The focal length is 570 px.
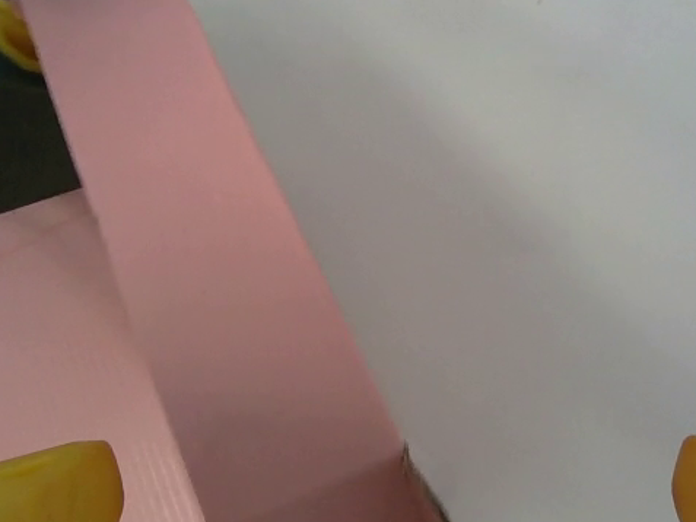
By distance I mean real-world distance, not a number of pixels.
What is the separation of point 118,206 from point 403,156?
0.164m

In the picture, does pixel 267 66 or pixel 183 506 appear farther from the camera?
pixel 267 66

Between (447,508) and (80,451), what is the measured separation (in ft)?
0.541

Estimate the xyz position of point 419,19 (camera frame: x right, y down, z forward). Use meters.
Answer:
(0.036, -0.122, 0.283)

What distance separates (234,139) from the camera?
0.400ft

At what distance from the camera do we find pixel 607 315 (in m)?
0.236

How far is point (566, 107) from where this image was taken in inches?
10.47

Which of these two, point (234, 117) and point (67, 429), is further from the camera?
point (67, 429)

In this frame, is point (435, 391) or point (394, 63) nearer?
point (435, 391)

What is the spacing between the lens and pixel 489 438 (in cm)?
22.5

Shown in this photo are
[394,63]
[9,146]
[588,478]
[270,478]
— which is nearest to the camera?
[270,478]

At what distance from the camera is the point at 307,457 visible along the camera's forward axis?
3.96 inches

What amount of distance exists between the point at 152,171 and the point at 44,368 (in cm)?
15.7

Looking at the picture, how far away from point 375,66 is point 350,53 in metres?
0.014

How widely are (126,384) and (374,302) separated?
0.345 feet

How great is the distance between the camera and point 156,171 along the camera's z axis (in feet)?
0.396

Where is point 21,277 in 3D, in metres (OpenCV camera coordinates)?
(-0.138, 0.007, 0.252)

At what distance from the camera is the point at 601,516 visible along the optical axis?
0.703 ft

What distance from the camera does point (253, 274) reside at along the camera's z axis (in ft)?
0.366

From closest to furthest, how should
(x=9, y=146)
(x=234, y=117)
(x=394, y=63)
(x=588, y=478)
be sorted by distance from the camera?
(x=234, y=117)
(x=9, y=146)
(x=588, y=478)
(x=394, y=63)

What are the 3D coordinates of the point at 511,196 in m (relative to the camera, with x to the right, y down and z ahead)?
(0.074, -0.030, 0.254)

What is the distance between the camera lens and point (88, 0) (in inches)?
5.45
